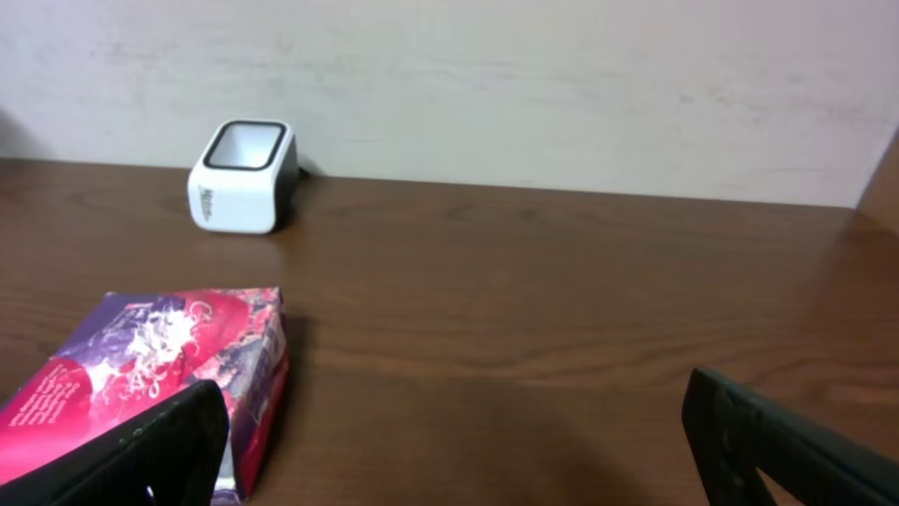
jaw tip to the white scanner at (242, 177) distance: 417 mm
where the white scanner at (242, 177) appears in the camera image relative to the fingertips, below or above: above
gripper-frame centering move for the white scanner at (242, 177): 202 mm to the left and 48 mm down
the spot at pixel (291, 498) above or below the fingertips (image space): below
